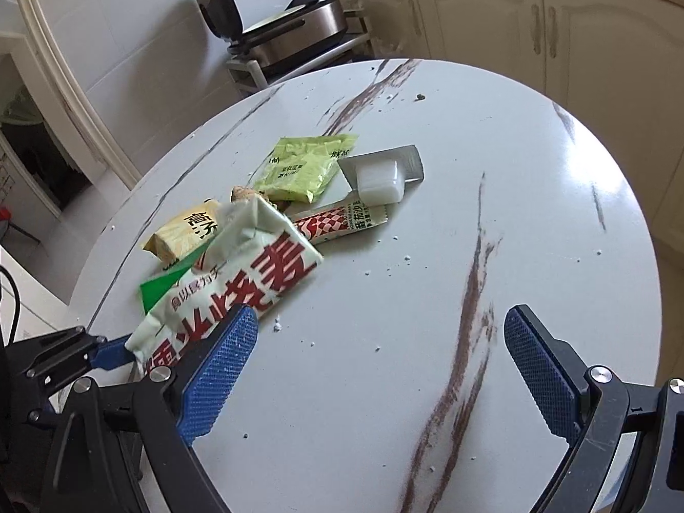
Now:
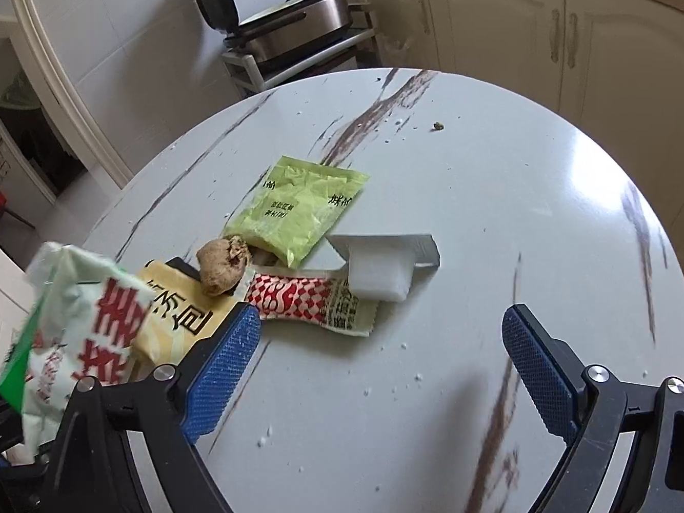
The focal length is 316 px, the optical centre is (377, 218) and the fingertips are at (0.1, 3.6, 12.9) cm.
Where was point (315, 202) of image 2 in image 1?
[319, 159]
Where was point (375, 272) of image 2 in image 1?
[378, 177]
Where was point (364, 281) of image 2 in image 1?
[371, 184]
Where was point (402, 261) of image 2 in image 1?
[398, 167]
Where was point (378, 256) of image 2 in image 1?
[379, 166]
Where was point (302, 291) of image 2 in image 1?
[322, 218]
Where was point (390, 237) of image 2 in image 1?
[387, 151]
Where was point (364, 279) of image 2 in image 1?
[370, 182]
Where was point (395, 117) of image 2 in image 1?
[386, 94]
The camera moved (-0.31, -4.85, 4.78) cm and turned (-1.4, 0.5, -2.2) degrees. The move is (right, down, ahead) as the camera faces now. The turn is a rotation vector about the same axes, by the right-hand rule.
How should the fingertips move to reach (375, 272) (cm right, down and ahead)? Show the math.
Match in image 1: (378, 177)
Lens distortion: small
Without the rotation = (378, 177) rotated by (1.4, -0.5, 2.2) degrees = (377, 169)
Shift in y = 169 - 272 = -103 px
Pixels from centre = 169 - 218 = -49 px
Depth = (focal length · move down - pixels from centre · move ahead) / shift = (316 · (-4.85) - (-49) · 4.78) / (-103) = (-1532.6 - (-234.22)) / (-103) = -1298.38 / (-103) = 12.6 cm
Right of the camera = (x - centre x) · depth / focal length = (375 - 377) · 12.6 / 316 = -0.1 cm
Down from the camera = (y - centre y) · depth / focal length = (272 - 218) · 12.6 / 316 = 2.2 cm
Offset = (right, down, depth) - fingertips = (-0.1, 2.2, 12.6) - (0.1, 3.6, 12.9) = (-0.2, -1.4, -0.3) cm
Is that point where the fingertips would close? maybe
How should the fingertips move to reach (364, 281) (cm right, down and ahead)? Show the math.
Match in image 1: (371, 184)
Lens distortion: small
Without the rotation = (371, 184) rotated by (1.4, -0.5, 2.2) degrees = (370, 176)
Shift in y = 176 - 281 = -105 px
Pixels from centre = 176 - 218 = -42 px
Depth = (focal length · move down - pixels from centre · move ahead) / shift = (316 · (-4.85) - (-42) · 4.78) / (-105) = (-1532.6 - (-200.76)) / (-105) = -1331.84 / (-105) = 12.7 cm
Right of the camera = (x - centre x) · depth / focal length = (364 - 377) · 12.7 / 316 = -0.5 cm
Down from the camera = (y - centre y) · depth / focal length = (281 - 218) · 12.7 / 316 = 2.5 cm
Offset = (right, down, depth) - fingertips = (-0.5, 2.5, 12.7) - (0.1, 3.6, 12.9) = (-0.6, -1.1, -0.2) cm
Is that point where the fingertips would close? maybe
